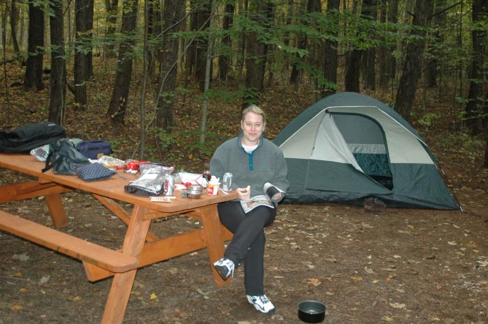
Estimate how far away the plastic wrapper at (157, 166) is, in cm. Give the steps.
Edges: (138, 167), (174, 168)
Actual span ≈ 27.8 cm
Apparent span = sqrt((174 - 138)^2 + (168 - 167)^2) = 36 px
Focal length ≈ 510 px
Depth = focal length * actual span / apparent span = 510 * 27.8 / 36 = 393.8 cm
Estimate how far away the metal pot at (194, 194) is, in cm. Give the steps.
Edges: (186, 193), (201, 194)
Actual span ≈ 10.3 cm
Apparent span = sqrt((201 - 186)^2 + (194 - 193)^2) = 15 px
Depth = focal length * actual span / apparent span = 510 * 10.3 / 15 = 350.2 cm
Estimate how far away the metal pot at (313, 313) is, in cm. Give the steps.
Edges: (297, 312), (326, 312)
Actual span ≈ 20.1 cm
Apparent span = 326 - 297 = 29 px
Depth = focal length * actual span / apparent span = 510 * 20.1 / 29 = 353.5 cm
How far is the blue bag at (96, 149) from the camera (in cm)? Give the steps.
Edges: (76, 149), (112, 149)
Actual span ≈ 31.3 cm
Apparent span = 112 - 76 = 36 px
Depth = focal length * actual span / apparent span = 510 * 31.3 / 36 = 443.4 cm
